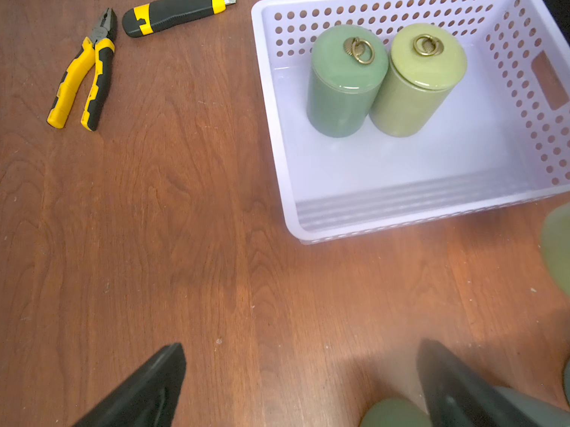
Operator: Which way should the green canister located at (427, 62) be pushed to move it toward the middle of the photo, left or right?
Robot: left
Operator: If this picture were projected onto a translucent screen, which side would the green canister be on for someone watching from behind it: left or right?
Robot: left
